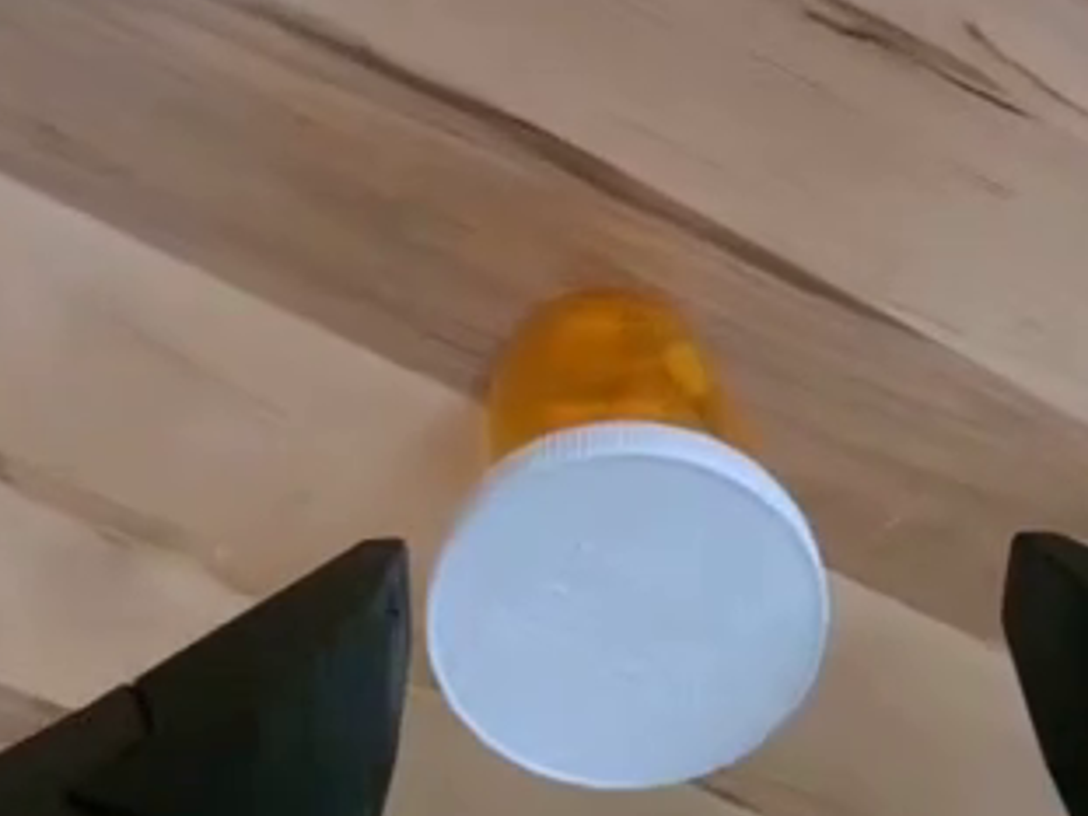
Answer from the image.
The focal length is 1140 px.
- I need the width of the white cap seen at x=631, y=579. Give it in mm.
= 44
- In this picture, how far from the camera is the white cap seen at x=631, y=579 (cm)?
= 12.5
